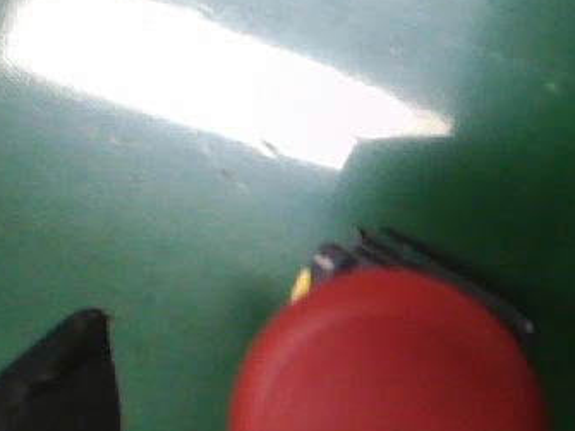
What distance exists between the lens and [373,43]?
172mm

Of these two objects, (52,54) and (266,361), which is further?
(52,54)

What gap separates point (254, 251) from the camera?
178 mm

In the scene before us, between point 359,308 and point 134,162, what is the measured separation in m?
0.082

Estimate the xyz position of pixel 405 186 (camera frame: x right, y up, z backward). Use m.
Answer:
(0.024, 0.006, -0.172)

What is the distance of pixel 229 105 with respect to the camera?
0.178 metres

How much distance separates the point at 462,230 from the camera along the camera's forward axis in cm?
17.1

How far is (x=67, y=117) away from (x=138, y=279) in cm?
3.8

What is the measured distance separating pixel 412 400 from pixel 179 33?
0.101 m

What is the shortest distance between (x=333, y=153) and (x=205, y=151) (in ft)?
0.089

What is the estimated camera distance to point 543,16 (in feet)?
0.544

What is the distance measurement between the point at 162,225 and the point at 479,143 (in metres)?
0.068

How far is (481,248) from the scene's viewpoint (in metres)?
0.170

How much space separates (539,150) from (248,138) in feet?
0.198

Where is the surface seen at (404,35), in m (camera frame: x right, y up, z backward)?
(0.024, 0.037, -0.171)

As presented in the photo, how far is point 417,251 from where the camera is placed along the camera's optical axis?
0.565ft

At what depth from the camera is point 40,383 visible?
96 millimetres

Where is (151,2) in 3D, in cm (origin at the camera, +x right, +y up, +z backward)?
(-2.9, 4.5, -18.0)

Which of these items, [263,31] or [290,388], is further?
[263,31]

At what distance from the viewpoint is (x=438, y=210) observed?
171 mm

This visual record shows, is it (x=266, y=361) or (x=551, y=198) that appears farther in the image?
(x=551, y=198)
